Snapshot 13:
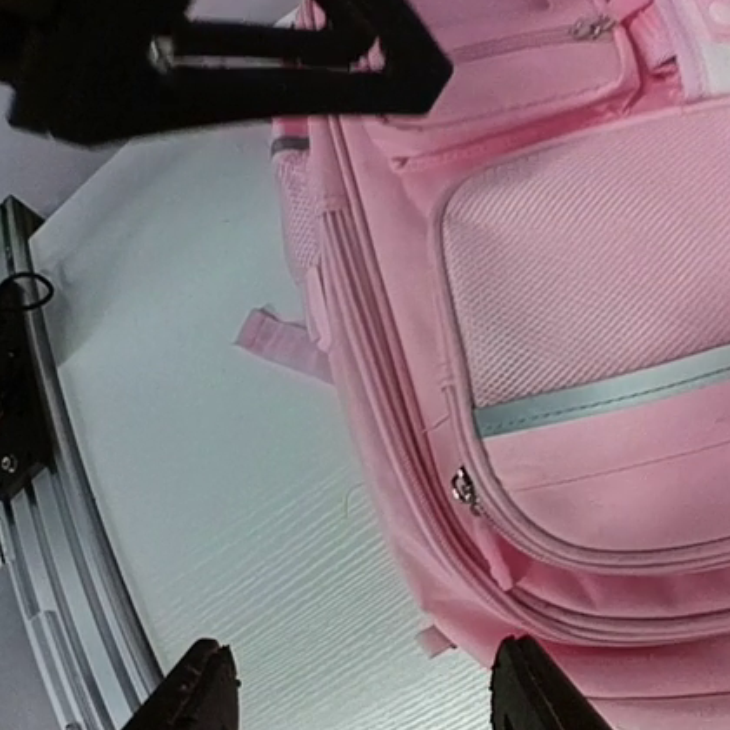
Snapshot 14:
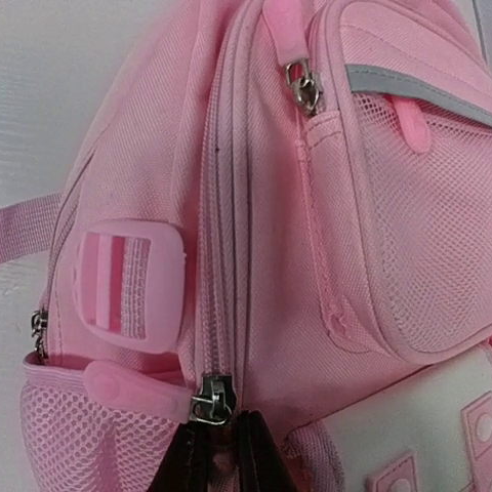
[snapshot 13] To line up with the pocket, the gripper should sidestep right.
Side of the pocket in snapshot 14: left.
